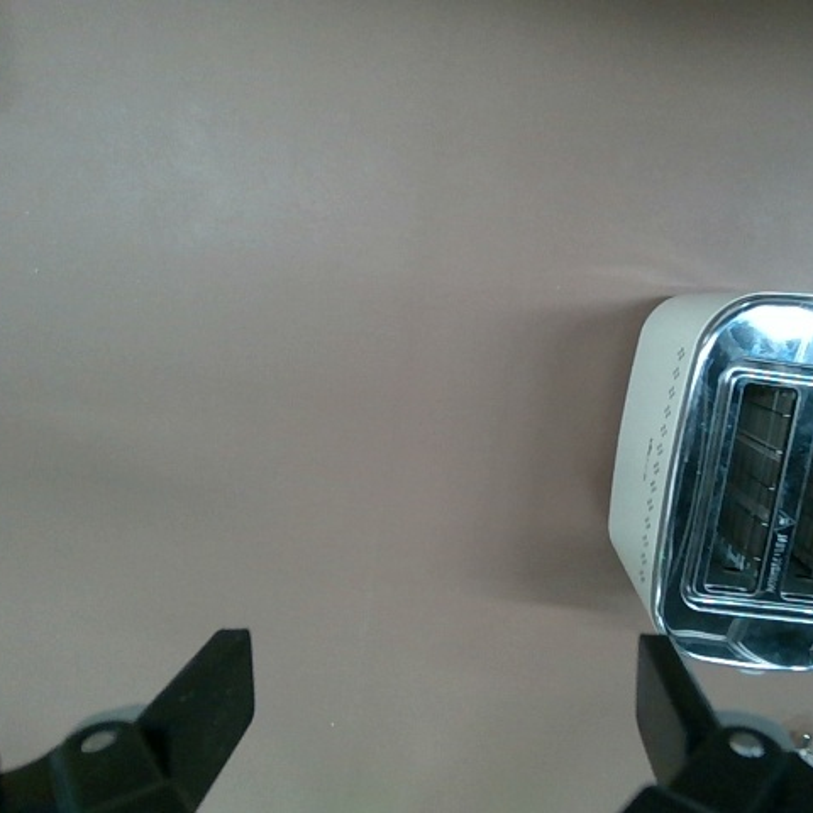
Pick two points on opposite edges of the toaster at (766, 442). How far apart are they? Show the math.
True size ~ 24.3 cm
Edges: (722, 661), (796, 294)
Size in pixels = sqrt((796 - 722)**2 + (661 - 294)**2) = 374 px
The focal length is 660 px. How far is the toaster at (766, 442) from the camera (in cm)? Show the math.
Distance = focal length * true size / size in pixels = 660 * 24.3 / 374 = 42.9 cm
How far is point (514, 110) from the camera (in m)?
0.54
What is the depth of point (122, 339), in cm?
56.8
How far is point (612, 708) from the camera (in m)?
0.64
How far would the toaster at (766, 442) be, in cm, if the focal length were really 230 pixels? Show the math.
Distance = focal length * true size / size in pixels = 230 * 24.3 / 374 = 14.9 cm
